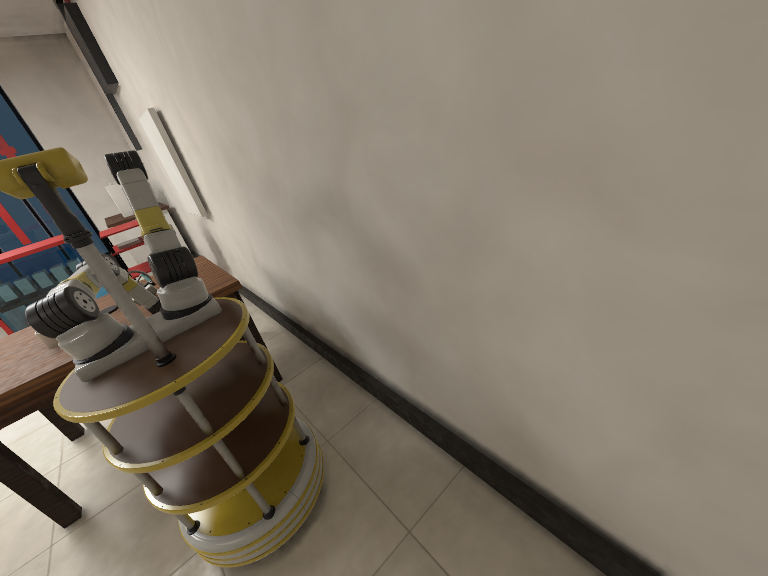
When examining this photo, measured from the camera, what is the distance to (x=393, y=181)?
3.227 ft

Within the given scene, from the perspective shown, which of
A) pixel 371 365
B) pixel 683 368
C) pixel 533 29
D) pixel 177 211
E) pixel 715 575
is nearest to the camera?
pixel 533 29

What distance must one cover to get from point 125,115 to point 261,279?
3145 mm

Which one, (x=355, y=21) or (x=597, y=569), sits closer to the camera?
(x=355, y=21)

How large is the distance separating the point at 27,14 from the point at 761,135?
6.318 m

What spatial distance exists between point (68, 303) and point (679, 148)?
1.432 metres

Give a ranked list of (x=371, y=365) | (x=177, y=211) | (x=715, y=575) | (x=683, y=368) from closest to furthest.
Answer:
(x=683, y=368) → (x=715, y=575) → (x=371, y=365) → (x=177, y=211)

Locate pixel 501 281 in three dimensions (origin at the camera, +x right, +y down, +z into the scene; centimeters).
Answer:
(30.7, -1.7, 85.7)

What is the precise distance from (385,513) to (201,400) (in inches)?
33.38

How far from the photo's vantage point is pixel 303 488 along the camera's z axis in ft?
4.281

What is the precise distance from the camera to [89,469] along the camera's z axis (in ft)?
6.187

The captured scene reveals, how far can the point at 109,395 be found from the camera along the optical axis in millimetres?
900

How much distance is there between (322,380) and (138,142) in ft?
12.873

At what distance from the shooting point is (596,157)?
1.867 ft

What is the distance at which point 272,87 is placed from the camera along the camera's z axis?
123.5cm

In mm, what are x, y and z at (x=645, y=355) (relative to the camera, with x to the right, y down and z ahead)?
(534, 138, 669)

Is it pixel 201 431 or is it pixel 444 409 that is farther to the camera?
pixel 444 409

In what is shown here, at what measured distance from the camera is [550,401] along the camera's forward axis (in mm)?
932

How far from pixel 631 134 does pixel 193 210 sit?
11.556 ft

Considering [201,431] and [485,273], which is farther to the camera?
[201,431]

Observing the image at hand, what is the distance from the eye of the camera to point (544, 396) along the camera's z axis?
3.086 feet

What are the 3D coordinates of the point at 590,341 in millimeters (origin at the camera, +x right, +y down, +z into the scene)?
(471, 122, 747)

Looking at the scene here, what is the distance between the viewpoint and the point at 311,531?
4.371 ft
